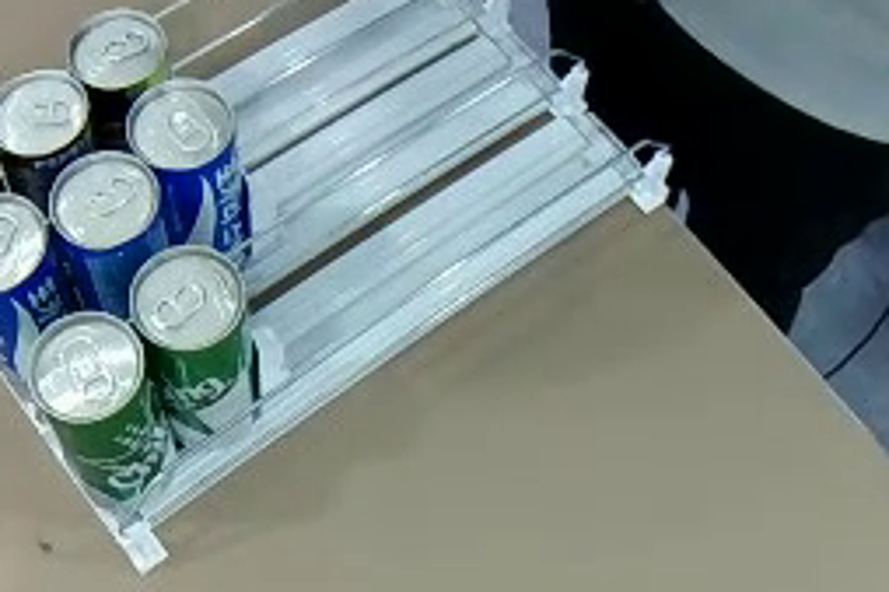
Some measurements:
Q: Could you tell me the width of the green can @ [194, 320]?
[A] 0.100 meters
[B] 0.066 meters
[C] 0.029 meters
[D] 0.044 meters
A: [D] 0.044 meters
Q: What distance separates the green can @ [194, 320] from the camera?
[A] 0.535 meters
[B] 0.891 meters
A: [A] 0.535 meters
